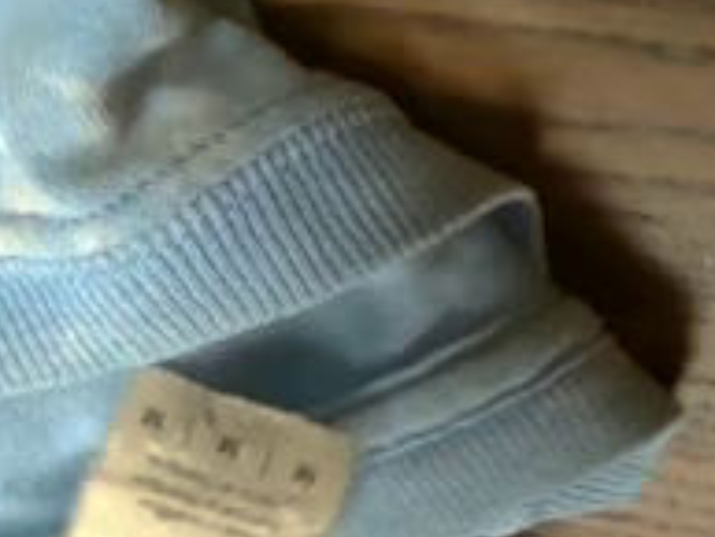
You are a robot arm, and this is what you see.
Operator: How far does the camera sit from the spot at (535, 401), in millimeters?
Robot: 145 mm
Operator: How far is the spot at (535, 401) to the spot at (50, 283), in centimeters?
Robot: 6.1 cm
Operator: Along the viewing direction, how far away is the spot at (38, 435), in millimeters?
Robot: 161 mm
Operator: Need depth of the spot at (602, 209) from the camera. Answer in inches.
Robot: 5.8 in
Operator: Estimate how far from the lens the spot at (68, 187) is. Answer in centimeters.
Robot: 14.4 cm
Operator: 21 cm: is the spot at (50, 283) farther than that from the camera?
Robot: no
